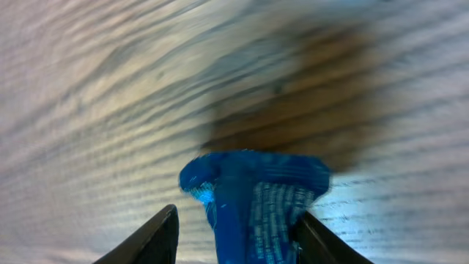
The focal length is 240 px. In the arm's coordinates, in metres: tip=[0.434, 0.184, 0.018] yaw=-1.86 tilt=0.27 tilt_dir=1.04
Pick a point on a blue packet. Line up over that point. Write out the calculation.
Blue packet: at (258, 188)
Where the gripper would land: (231, 218)
Offset right in the image ≈ 0.010 m
Offset up in the image ≈ 0.018 m
Image right, in the arm's axes = (cos(yaw), sin(yaw)) = (cos(-1.86), sin(-1.86)) = (-0.285, -0.958)
Image up, in the arm's axes = (-sin(yaw), cos(yaw)) = (0.958, -0.285)
Move = offset right × image right + offset up × image up = 0.010 × (-0.285, -0.958) + 0.018 × (0.958, -0.285) = (0.014, -0.015) m
Target = tip + move = (0.434, 0.184) + (0.014, -0.015) = (0.448, 0.169) m
Length of the move = √(0.014² + (-0.015)²) = 0.021 m
Lined up before moving (within 0.02 m)? 0.021 ≥ 0.02, so no
